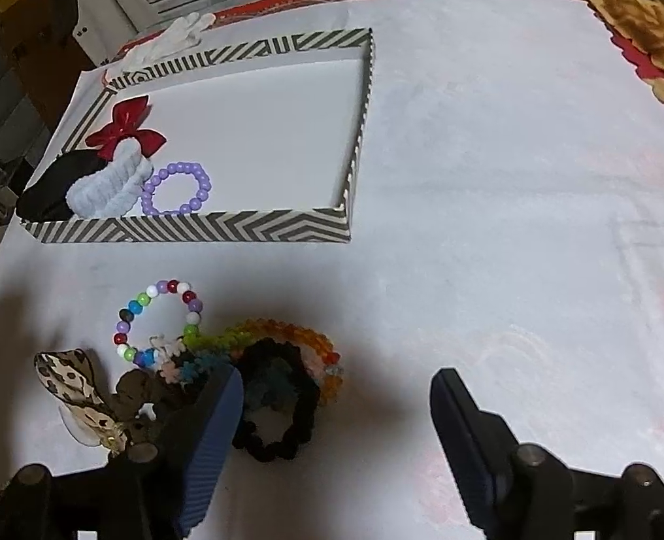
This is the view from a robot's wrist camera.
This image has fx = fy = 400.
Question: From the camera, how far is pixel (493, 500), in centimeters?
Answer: Relative to the camera, pixel (493, 500) sits at a depth of 6.6 centimeters.

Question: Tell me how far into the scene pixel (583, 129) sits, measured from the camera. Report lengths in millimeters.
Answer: The distance between the lens and pixel (583, 129) is 274 millimeters.

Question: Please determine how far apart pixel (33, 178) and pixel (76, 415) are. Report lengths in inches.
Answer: Measured point to point, pixel (33, 178) and pixel (76, 415) are 15.2 inches apart.

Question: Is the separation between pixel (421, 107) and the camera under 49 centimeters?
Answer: Yes.

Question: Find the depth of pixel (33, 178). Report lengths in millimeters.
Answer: Relative to the camera, pixel (33, 178) sits at a depth of 428 millimeters.

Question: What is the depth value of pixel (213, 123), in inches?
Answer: The estimated depth of pixel (213, 123) from the camera is 14.1 inches.

